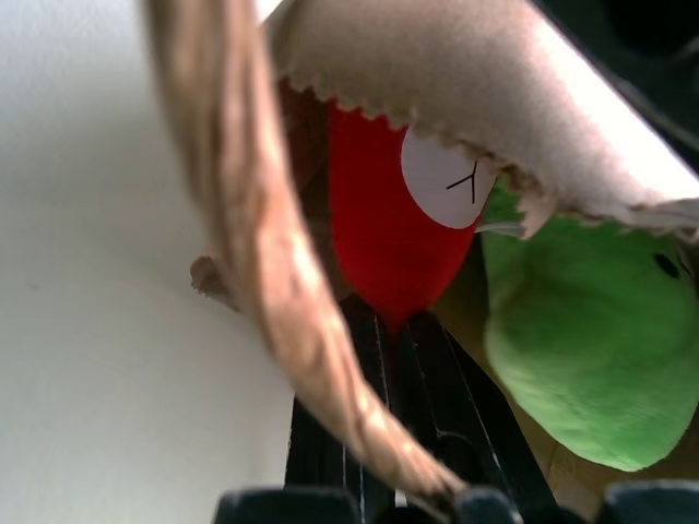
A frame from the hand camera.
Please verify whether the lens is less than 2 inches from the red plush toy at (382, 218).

No.

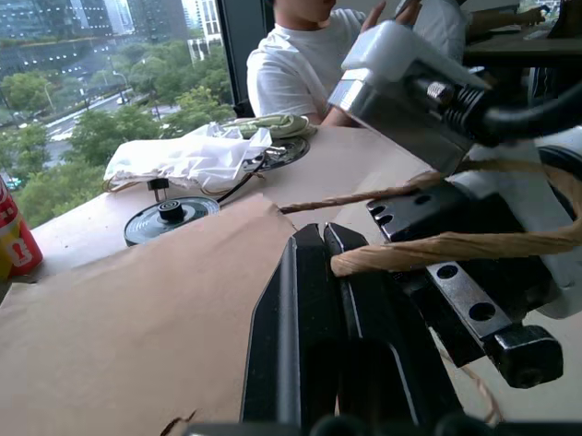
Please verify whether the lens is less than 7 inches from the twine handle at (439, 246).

Yes.

